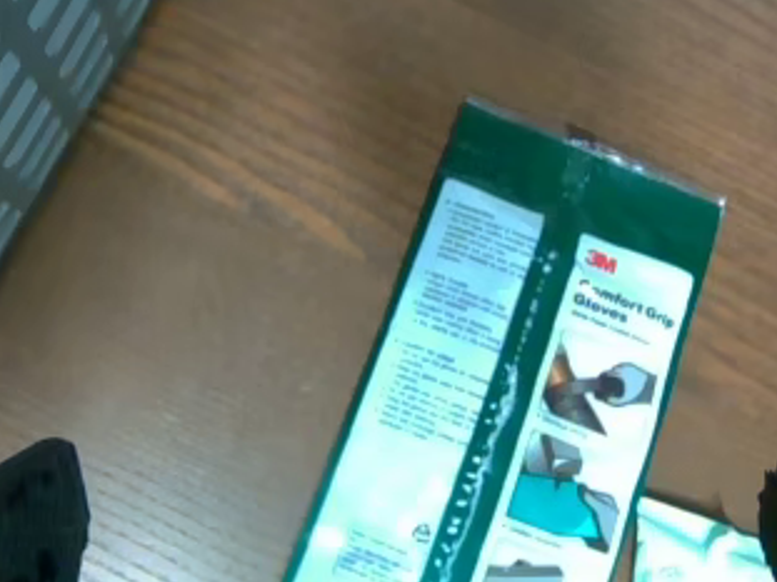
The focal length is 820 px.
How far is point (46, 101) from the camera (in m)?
0.278
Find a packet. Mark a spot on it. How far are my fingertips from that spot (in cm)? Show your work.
Where the fingertips would meet: at (416, 485), depth ~ 9.5 cm
Packet: at (458, 545), depth ~ 34.3 cm
Ahead = object depth - fingertip depth = 34.3 - 9.5 = 24.8 cm
Right of the fingertips ~ 1.5 cm
Down from the fingertips ~ 11.4 cm
Straight-line distance = sqrt(ahead**2 + right**2 + down**2) = sqrt(24.8**2 + 1.5**2 + 11.4**2) = 27.3 cm
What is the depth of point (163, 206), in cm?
37.3
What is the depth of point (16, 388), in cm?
34.7
